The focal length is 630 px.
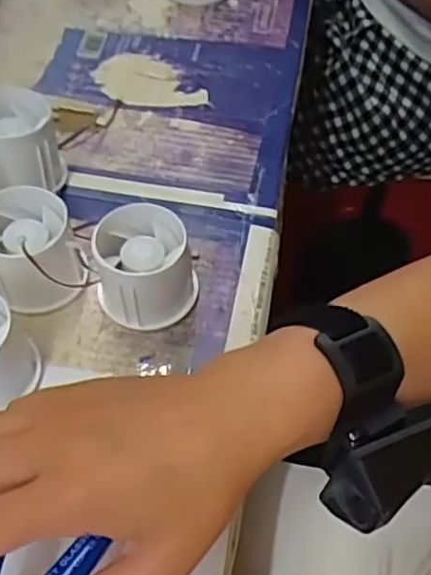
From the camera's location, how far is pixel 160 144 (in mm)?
460

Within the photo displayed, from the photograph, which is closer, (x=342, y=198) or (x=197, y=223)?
(x=197, y=223)

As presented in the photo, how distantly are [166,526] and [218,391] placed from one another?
5.6 centimetres

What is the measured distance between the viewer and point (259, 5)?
563 mm

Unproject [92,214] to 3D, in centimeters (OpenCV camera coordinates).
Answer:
(-8.0, -4.7, 42.6)

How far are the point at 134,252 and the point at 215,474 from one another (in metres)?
0.16

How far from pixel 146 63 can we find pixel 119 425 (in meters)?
0.36

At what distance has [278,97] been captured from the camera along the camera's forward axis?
0.50 m

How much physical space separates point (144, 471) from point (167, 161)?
0.27 meters

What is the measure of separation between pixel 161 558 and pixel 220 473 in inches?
1.50

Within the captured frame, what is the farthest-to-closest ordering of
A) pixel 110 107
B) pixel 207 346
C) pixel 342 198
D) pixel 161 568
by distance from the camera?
pixel 342 198, pixel 110 107, pixel 207 346, pixel 161 568

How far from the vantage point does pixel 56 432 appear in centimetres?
24.6

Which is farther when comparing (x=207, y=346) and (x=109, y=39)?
(x=109, y=39)

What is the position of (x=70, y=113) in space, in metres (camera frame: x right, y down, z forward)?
(-0.104, -0.124, 0.478)

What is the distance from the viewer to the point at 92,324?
14.77 inches

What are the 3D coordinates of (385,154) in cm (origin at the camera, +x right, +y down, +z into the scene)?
(19.7, -15.2, 73.8)

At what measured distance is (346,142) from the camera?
2.422 feet

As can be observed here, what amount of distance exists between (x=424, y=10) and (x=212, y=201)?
1.138 feet

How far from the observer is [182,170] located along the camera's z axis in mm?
448

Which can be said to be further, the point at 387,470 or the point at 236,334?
the point at 236,334

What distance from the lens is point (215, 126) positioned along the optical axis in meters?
0.47

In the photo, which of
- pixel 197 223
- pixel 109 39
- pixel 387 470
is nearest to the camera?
pixel 387 470

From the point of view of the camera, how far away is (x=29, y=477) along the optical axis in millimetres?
236
